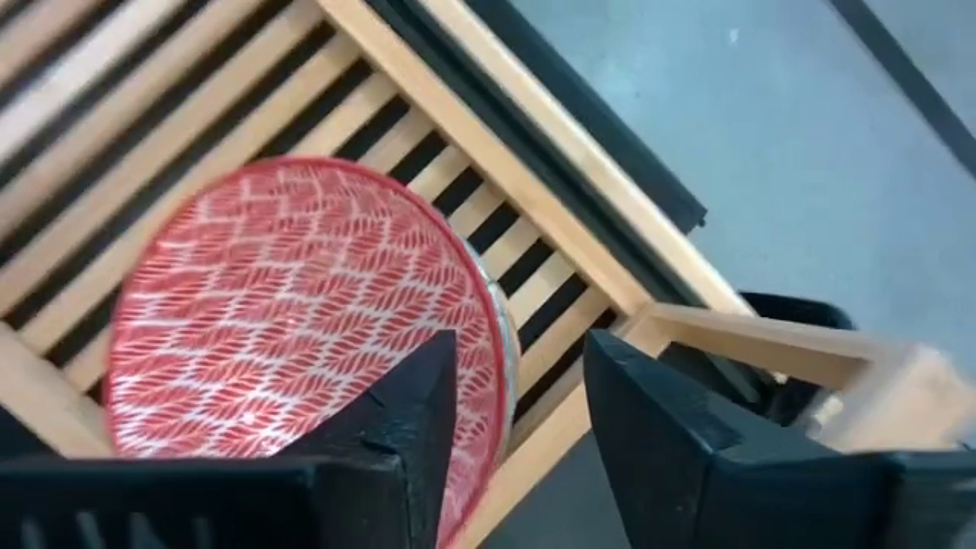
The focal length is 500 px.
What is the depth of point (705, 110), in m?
1.21
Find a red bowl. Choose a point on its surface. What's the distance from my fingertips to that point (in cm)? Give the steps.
Where the fingertips would meet: at (534, 359), depth ≈ 10.9 cm
Red bowl: at (293, 273), depth ≈ 15.3 cm
Forward = object depth - fingertip depth = 15.3 - 10.9 = 4.4 cm
Right of the fingertips ≈ -7.0 cm
Down from the fingertips ≈ -1.9 cm
Total distance = √(forward² + right² + down²) = √(4.4² + (-7.0)² + (-1.9)²) = 8.5 cm
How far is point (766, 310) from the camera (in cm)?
32.0
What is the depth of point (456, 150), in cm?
27.2
